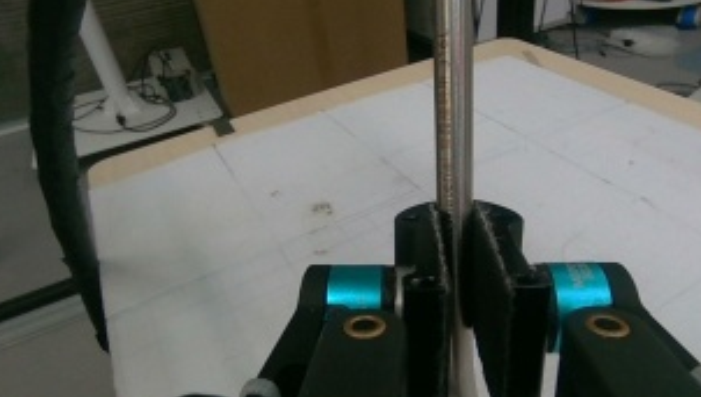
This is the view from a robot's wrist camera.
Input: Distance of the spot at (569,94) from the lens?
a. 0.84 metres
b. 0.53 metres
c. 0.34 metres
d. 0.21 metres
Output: b
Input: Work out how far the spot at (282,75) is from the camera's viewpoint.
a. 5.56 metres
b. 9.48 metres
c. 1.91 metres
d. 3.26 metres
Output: c
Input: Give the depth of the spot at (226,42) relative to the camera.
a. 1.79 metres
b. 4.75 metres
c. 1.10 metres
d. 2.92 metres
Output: a
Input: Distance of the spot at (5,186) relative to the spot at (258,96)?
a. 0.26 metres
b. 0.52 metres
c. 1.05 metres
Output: c
